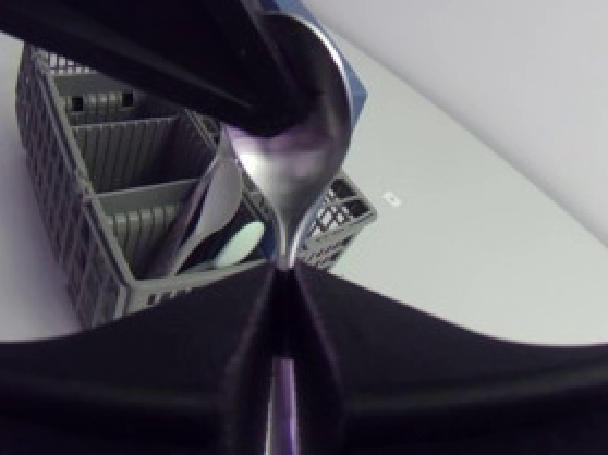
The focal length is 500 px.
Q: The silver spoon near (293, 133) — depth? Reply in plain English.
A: Estimated at 102mm.
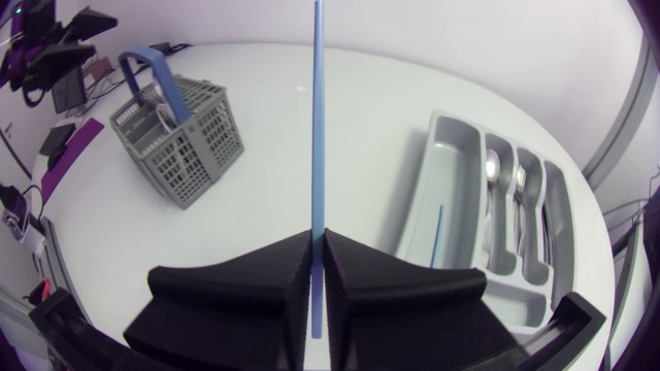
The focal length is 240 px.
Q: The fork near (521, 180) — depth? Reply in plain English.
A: Estimated at 287mm.
